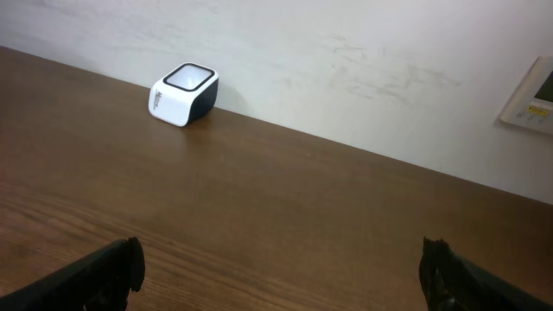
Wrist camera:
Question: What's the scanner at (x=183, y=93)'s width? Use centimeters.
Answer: I'd estimate 12.2 centimeters.

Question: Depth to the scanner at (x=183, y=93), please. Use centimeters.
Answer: Estimated at 50.5 centimeters.

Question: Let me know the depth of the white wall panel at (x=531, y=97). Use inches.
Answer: That's 19.9 inches.

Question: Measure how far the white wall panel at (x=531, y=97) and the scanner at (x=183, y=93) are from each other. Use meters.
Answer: Straight line: 0.632 meters.

